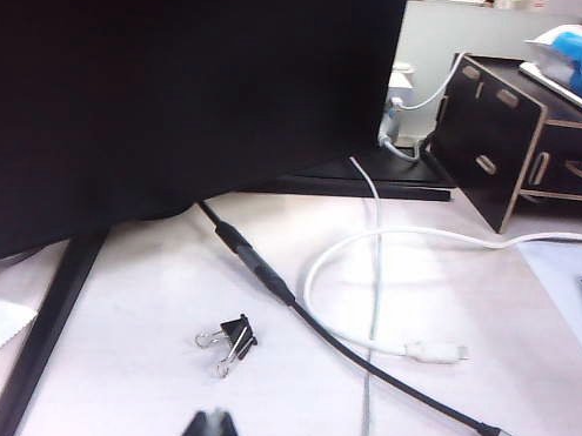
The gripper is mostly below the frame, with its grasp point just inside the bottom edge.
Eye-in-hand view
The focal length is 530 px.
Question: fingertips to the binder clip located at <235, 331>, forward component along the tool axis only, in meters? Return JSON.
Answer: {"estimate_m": 0.178}

